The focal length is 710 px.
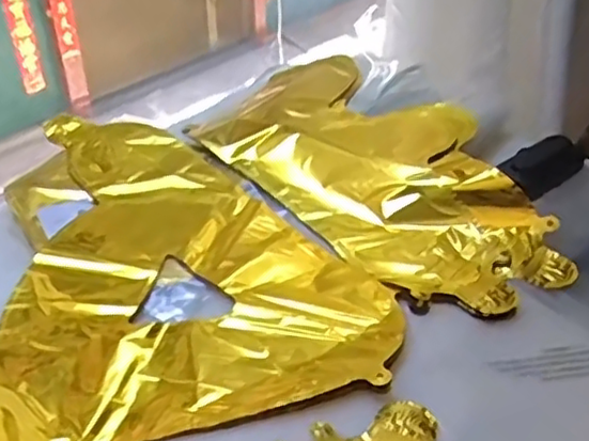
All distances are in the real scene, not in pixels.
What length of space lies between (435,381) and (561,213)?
1.010 feet

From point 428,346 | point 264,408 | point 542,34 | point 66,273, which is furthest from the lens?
point 542,34

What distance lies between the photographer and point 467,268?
1.838ft

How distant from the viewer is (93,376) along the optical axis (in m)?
0.478

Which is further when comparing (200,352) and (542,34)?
(542,34)

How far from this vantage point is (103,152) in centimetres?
67.9

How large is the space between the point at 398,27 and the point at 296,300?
604mm

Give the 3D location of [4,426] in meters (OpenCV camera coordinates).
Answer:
(-0.176, 0.127, 0.446)

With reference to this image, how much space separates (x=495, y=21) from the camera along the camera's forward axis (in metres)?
0.963

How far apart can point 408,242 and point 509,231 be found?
0.089 m

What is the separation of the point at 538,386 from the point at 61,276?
360 mm

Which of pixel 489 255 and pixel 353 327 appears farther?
pixel 489 255

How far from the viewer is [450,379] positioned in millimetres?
473

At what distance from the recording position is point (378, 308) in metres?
0.530

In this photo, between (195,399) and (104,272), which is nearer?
(195,399)

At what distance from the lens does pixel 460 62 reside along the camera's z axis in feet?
3.178

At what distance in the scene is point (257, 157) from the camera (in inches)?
27.70

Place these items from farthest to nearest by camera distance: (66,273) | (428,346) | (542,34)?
1. (542,34)
2. (66,273)
3. (428,346)

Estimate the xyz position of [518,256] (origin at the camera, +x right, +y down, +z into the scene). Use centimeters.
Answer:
(18.5, 3.0, 56.6)

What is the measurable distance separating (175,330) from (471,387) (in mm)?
213

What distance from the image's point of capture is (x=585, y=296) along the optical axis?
533 millimetres

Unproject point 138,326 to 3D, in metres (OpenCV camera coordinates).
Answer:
(-0.110, 0.076, 0.514)

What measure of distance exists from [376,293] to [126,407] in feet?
0.660
